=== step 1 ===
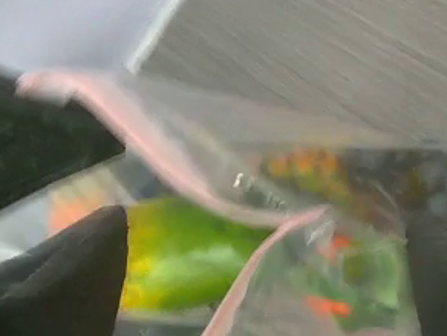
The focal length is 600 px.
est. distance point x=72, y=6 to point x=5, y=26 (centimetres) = 7.4
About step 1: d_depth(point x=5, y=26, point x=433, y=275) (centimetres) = 51.7
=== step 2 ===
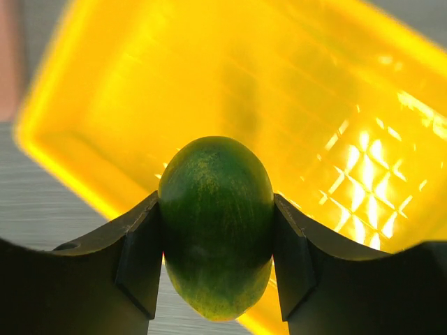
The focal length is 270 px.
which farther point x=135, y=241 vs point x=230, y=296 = point x=230, y=296
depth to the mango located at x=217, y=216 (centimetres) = 10.7
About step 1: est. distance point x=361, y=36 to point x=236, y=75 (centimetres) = 13.1
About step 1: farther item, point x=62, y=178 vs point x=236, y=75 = point x=236, y=75
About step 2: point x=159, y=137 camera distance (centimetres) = 29.7
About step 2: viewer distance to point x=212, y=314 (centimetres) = 11.8
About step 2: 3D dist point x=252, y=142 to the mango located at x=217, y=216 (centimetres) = 17.6
